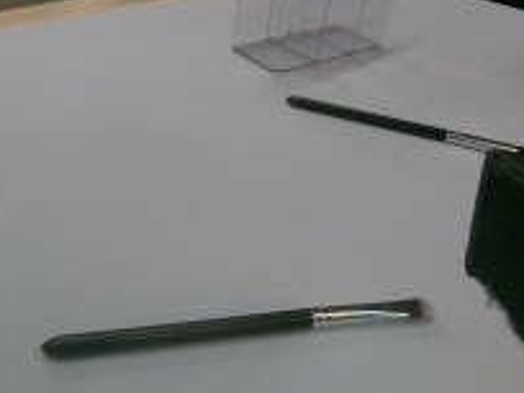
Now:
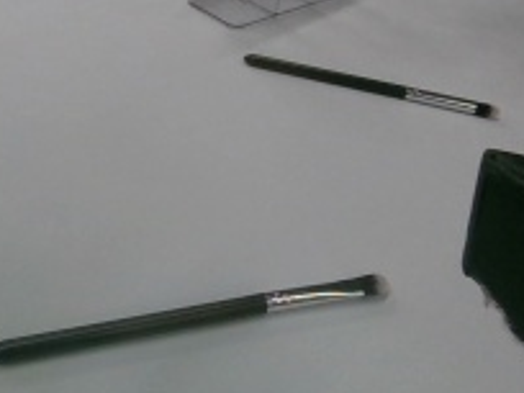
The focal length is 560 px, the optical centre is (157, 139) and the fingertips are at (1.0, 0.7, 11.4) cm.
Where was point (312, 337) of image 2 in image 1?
[357, 353]
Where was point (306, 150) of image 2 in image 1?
[348, 183]
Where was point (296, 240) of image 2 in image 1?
[339, 263]
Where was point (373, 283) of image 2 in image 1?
[418, 307]
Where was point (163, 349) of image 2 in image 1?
[211, 354]
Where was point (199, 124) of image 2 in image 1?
[242, 156]
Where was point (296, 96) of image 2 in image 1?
[337, 135]
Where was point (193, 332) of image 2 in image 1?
[240, 341]
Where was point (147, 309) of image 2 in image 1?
[195, 316]
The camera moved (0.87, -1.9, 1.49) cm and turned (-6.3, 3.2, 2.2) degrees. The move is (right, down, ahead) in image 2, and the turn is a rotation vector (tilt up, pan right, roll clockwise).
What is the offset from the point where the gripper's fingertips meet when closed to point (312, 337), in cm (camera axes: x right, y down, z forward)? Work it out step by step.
Match in image 1: (357, 353)
Lens distortion: small
Corrected for the turn = (357, 353) rotated by (6.3, -3.2, -2.2) degrees = (323, 275)
Shift in y = 275 - 337 = -62 px
Pixels from centre = 275 - 139 = 136 px
Depth = (focal length * move down - pixels from centre * move ahead) / shift = (560 * (-1.9) - 136 * 1.49) / (-62) = (-1064 - 202.64) / (-62) = -1266.64 / (-62) = 20.4 cm
Right of the camera = (x - centre x) * depth / focal length = (312 - 157) * 20.4 / 560 = 5.6 cm
Down from the camera = (y - centre y) * depth / focal length = (337 - 139) * 20.4 / 560 = 7.2 cm
From the fingertips = (right, down, depth) - fingertips = (5.6, 7.2, 20.4) - (1.0, 0.7, 11.4) = (4.6, 6.5, 9.0) cm
Would the fingertips close on that exact spot? no
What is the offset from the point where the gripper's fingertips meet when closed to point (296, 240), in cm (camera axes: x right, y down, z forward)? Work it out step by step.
Match in image 1: (339, 263)
Lens distortion: small
Corrected for the turn = (339, 263) rotated by (6.3, -3.2, -2.2) degrees = (305, 192)
Shift in y = 192 - 240 = -48 px
Pixels from centre = 192 - 139 = 53 px
Depth = (focal length * move down - pixels from centre * move ahead) / shift = (560 * (-1.9) - 53 * 1.49) / (-48) = (-1064 - 78.97) / (-48) = -1142.97 / (-48) = 23.8 cm
Right of the camera = (x - centre x) * depth / focal length = (296 - 157) * 23.8 / 560 = 5.9 cm
Down from the camera = (y - centre y) * depth / focal length = (240 - 139) * 23.8 / 560 = 4.3 cm
From the fingertips = (right, down, depth) - fingertips = (5.9, 4.3, 23.8) - (1.0, 0.7, 11.4) = (4.9, 3.6, 12.4) cm
Would the fingertips close on that exact spot? no
